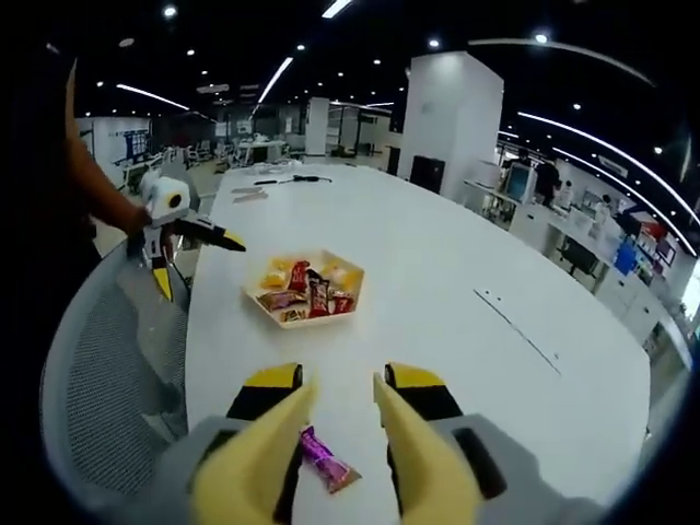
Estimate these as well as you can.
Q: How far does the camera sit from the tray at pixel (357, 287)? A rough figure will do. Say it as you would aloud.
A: forty-one centimetres
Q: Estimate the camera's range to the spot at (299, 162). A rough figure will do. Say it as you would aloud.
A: one hundred sixty-one centimetres
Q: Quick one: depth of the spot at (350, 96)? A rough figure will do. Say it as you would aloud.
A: five hundred twelve centimetres
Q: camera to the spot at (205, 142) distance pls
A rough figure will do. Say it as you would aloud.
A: five hundred eight centimetres
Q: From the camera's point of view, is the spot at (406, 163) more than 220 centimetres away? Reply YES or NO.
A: YES
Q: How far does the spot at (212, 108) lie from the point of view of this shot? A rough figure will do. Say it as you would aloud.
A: four hundred sixty-six centimetres
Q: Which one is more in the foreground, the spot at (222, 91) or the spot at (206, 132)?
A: the spot at (222, 91)
